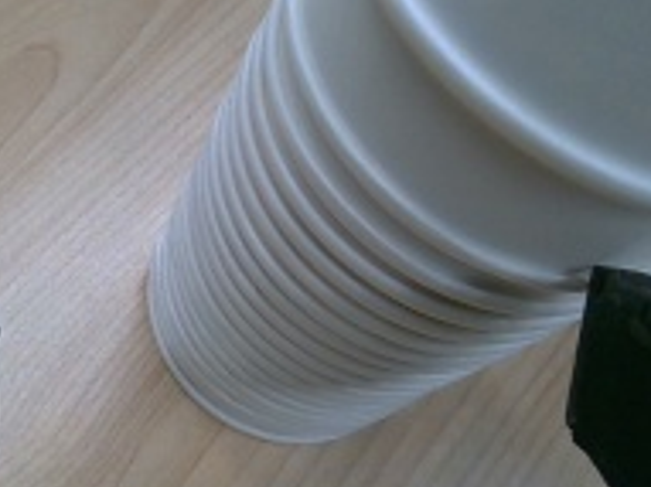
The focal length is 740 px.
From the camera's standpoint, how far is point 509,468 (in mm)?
198

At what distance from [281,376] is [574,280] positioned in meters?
0.063

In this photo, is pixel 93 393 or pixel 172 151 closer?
pixel 93 393

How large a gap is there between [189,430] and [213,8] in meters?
0.131

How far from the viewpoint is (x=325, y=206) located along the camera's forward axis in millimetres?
103

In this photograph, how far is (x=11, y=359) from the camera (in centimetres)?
15.9

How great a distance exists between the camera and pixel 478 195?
9.5 centimetres

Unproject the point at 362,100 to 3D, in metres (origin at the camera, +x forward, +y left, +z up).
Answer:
(0.090, -0.004, 0.017)

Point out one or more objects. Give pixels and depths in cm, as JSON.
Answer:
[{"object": "tilted cup", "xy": [608, 42], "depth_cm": 8.0}]

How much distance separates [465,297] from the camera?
106mm

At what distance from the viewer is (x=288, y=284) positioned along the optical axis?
0.124 meters

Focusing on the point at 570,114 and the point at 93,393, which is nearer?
the point at 570,114

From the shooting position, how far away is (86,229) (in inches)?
7.09

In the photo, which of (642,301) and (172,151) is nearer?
(642,301)

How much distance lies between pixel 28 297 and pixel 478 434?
120 millimetres

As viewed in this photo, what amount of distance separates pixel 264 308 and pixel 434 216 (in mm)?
41

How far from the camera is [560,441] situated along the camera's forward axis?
0.208m

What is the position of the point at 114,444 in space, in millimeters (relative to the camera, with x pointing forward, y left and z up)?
(160, 48, -45)
